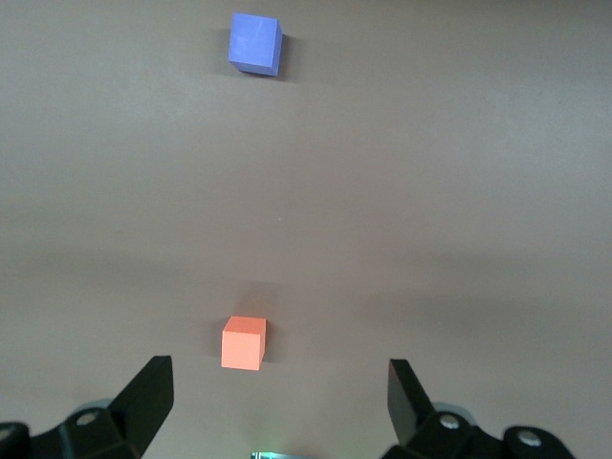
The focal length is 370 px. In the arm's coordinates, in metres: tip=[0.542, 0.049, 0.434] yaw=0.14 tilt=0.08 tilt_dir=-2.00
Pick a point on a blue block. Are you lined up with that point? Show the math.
Blue block: at (255, 37)
Going straight down, the gripper lands at: (310, 218)
Error right in the picture ≈ -0.067 m
Error up in the picture ≈ 0.250 m
Picture right, in the arm's axes = (cos(yaw), sin(yaw)) = (cos(0.14), sin(0.14)) = (0.990, 0.140)
Picture up, in the arm's axes = (-sin(yaw), cos(yaw)) = (-0.140, 0.990)
Move = error right × picture right + error up × picture up = -0.067 × (0.990, 0.140) + 0.250 × (-0.140, 0.990) = (-0.101, 0.238) m
Target = tip + move = (0.542, 0.049) + (-0.101, 0.238) = (0.441, 0.287) m
Length of the move = √((-0.101)² + 0.238²) = 0.259 m
Lined up (within 0.02 m)? 0.259 ≥ 0.02, so no
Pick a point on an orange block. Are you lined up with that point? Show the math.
Orange block: at (243, 343)
Going straight down, the gripper lands at: (310, 218)
Error right in the picture ≈ -0.106 m
Error up in the picture ≈ -0.189 m
Picture right, in the arm's axes = (cos(yaw), sin(yaw)) = (cos(0.14), sin(0.14)) = (0.990, 0.140)
Picture up, in the arm's axes = (-sin(yaw), cos(yaw)) = (-0.140, 0.990)
Move = error right × picture right + error up × picture up = -0.106 × (0.990, 0.140) + (-0.189) × (-0.140, 0.990) = (-0.078, -0.202) m
Target = tip + move = (0.542, 0.049) + (-0.078, -0.202) = (0.464, -0.153) m
Length of the move = √((-0.078)² + (-0.202)²) = 0.217 m
Lined up (within 0.02 m)? 0.217 ≥ 0.02, so no
